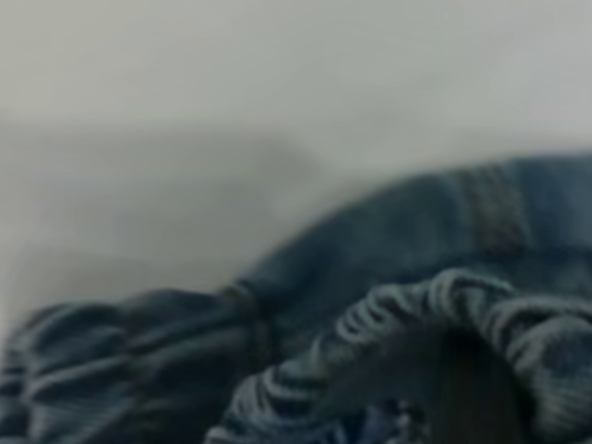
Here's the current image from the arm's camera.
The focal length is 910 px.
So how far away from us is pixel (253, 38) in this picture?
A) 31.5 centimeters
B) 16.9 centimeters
B

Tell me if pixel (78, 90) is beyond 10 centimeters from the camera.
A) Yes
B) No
A

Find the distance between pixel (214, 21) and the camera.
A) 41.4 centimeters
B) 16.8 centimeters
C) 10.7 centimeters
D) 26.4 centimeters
B

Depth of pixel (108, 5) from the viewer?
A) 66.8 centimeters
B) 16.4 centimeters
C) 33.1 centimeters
B

